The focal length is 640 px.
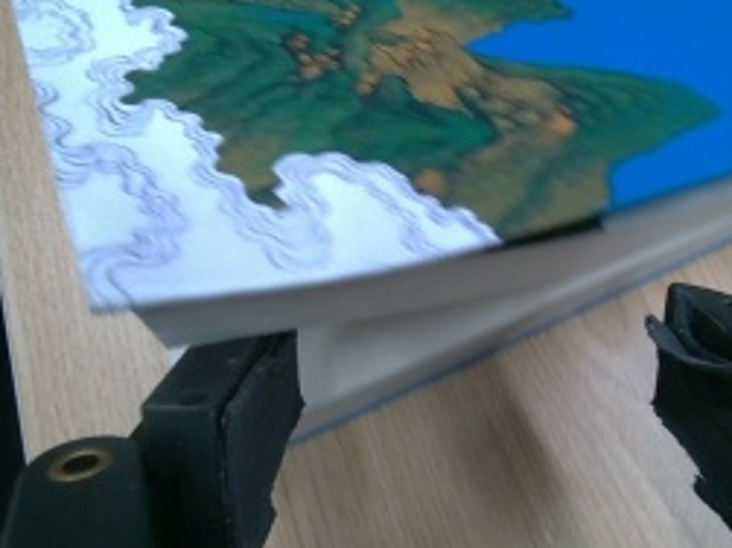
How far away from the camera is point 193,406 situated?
0.218 feet

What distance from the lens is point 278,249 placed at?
80 millimetres

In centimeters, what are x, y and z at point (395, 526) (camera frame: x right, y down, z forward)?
(0.6, 4.6, 11.5)

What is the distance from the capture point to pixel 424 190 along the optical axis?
10.1 cm

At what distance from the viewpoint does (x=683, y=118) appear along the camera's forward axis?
112 mm

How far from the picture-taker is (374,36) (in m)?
0.12

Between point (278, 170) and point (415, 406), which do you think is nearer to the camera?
point (278, 170)

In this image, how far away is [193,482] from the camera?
68mm

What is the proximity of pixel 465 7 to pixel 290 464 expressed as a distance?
94mm

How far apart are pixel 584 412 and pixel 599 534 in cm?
2.3

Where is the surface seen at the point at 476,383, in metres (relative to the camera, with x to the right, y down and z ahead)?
(0.023, 0.022, 0.127)

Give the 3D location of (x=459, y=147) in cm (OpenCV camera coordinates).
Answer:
(1.6, -2.1, 10.6)

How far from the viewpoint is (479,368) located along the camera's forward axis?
12.8 centimetres

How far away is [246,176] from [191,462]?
4.9 cm

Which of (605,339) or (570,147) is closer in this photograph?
(570,147)

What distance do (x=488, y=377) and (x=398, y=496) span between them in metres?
0.03

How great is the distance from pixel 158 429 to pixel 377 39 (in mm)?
82

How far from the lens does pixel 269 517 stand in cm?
8.1

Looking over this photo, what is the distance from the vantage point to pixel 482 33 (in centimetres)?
12.0

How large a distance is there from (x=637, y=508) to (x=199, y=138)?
0.10 m
